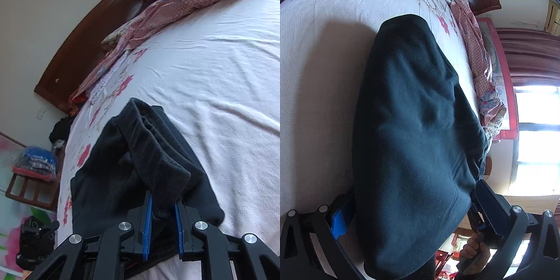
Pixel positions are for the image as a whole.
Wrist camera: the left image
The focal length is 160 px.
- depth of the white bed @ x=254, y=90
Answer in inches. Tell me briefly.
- Measured from the camera, the white bed @ x=254, y=90 is 6.2 inches away.
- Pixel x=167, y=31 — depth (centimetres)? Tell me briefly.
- Pixel x=167, y=31 lies at roughly 57.4 centimetres from the camera.
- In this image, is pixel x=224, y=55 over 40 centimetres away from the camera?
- nope
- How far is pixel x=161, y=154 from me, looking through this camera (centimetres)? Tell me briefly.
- From the lens, pixel x=161, y=154 is about 13.0 centimetres away.
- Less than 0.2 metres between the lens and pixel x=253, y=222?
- yep
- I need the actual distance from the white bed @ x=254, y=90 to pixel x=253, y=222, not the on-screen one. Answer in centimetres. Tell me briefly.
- The Euclidean distance from the white bed @ x=254, y=90 to pixel x=253, y=222 measures 15.3 centimetres.
